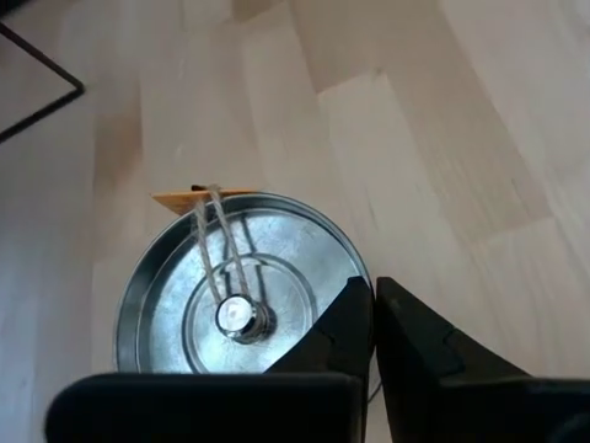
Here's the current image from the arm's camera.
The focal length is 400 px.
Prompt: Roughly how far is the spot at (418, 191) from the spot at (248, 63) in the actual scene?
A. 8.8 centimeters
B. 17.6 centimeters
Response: B.

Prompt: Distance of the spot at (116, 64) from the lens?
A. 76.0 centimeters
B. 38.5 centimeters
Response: B.

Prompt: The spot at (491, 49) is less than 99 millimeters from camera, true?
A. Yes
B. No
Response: B.

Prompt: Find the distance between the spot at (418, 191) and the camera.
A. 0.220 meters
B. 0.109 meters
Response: A.

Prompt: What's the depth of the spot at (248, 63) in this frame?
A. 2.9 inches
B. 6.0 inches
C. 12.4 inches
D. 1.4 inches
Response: C.

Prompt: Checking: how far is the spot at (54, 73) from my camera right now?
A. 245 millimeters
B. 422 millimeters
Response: B.

